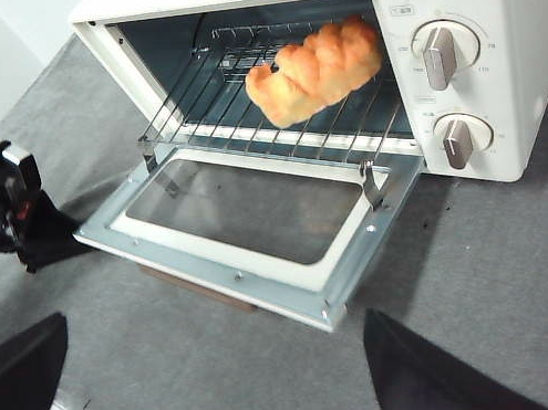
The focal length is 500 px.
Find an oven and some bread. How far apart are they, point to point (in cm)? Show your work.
Oven: at (254, 211), depth: about 49.0 cm
Bread: at (337, 59), depth: about 35.8 cm
Difference in the image plane: about 12.1 cm
Depth difference = 49.0 - 35.8 = 13.2 cm
Straight-line distance = sqrt(difference in the image plane^2 + depth difference^2) = sqrt(12.1^2 + 13.2^2) = 17.9 cm
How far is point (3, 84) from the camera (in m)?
1.516
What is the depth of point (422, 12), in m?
0.275
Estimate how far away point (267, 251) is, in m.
0.455
